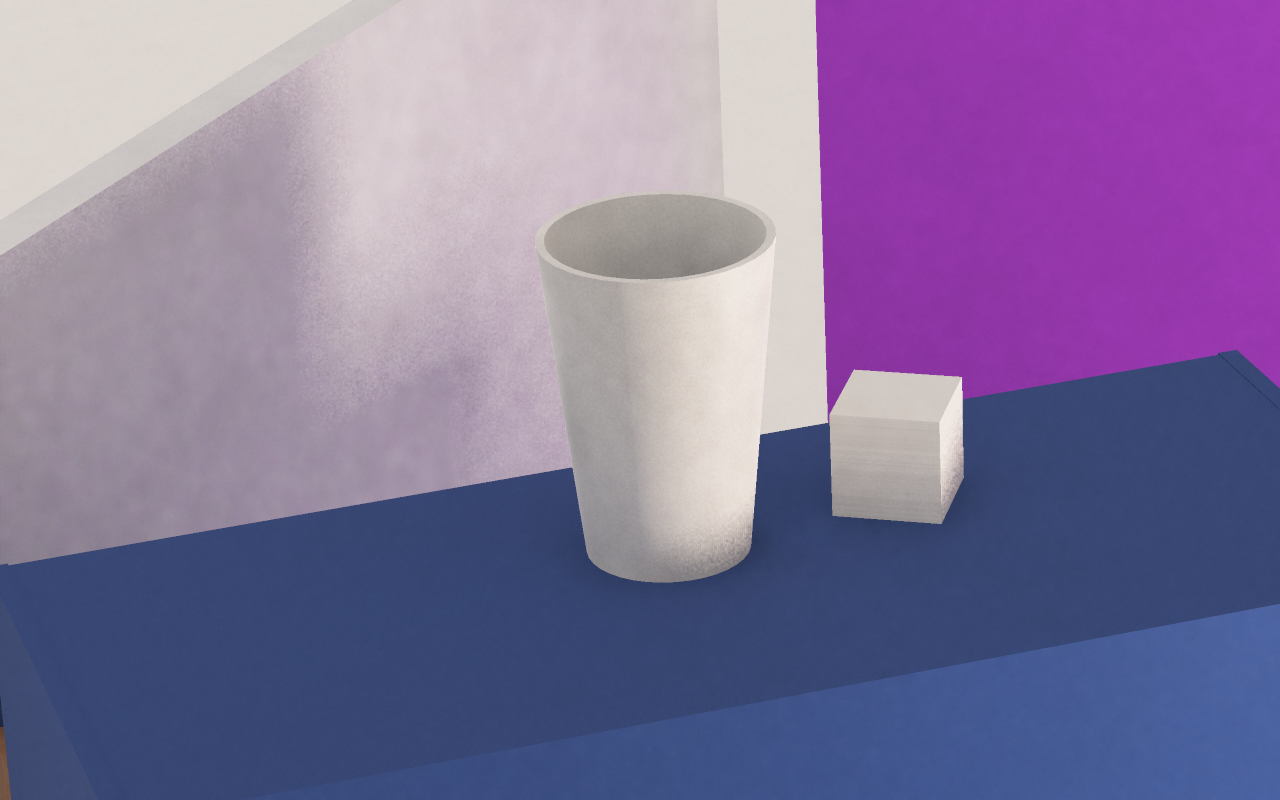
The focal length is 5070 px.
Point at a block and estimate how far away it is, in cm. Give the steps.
Location: (896, 446)
Edge pixels: (891, 519), (901, 373)
Apparent size = sqrt((901 - 891)**2 + (519 - 373)**2) = 146 px
Actual size ~ 5.1 cm
Depth = focal length * actual size / apparent size = 5070 * 5.1 / 146 = 177.1 cm
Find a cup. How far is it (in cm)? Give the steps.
Location: (661, 374)
Edge pixels: (655, 191), (655, 581)
Apparent size = 581 - 191 = 390 px
Actual size ~ 13.0 cm
Depth = focal length * actual size / apparent size = 5070 * 13.0 / 390 = 169.0 cm
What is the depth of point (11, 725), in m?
1.706
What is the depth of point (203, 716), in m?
1.597
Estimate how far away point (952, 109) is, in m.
2.338
